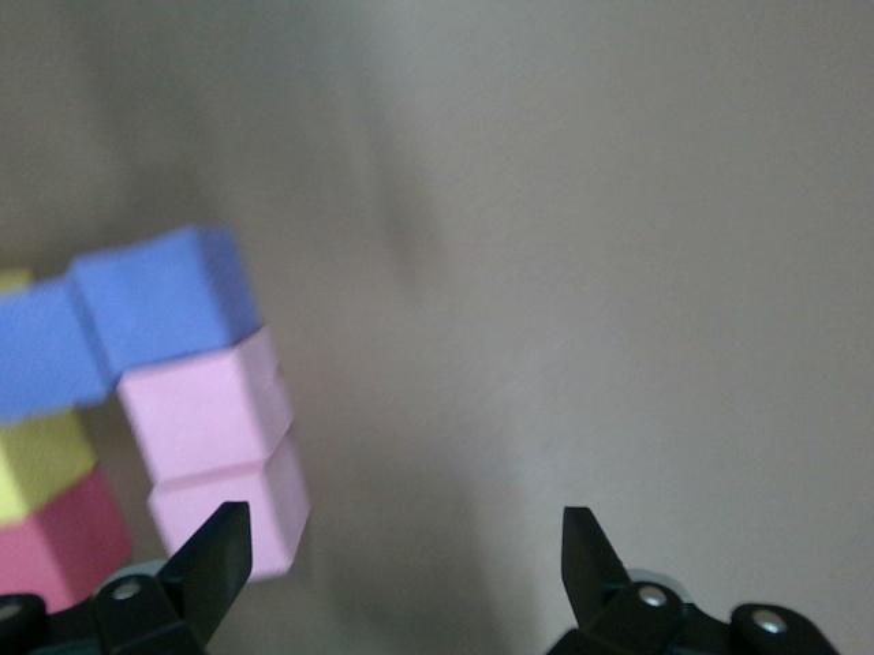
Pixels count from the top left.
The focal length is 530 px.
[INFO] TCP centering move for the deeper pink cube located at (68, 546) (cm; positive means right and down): -19.5, +6.6
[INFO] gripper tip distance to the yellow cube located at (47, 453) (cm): 24.6
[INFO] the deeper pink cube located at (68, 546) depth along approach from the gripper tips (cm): 11.9
